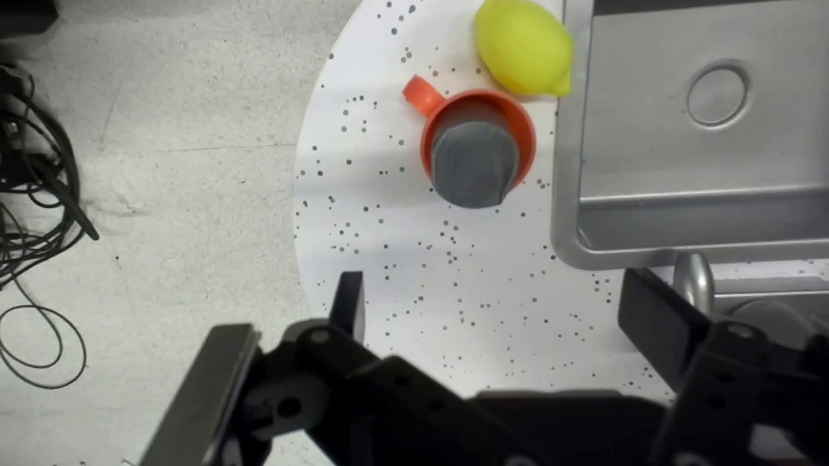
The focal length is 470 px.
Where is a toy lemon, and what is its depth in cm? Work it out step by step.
Position in the image: (522, 46)
Edges: (476, 48), (573, 48)
Size in pixels = 573 - 476 = 97 px
True size ≈ 4.7 cm
Depth = focal length × true size / size in pixels = 470 × 4.7 / 97 = 22.8 cm
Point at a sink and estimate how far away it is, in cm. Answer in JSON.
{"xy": [568, 188], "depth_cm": 28.2}
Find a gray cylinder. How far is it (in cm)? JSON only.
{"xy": [474, 165], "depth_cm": 21.1}
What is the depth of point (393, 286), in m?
0.318
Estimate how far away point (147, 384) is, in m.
1.054
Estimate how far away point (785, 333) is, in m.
0.267
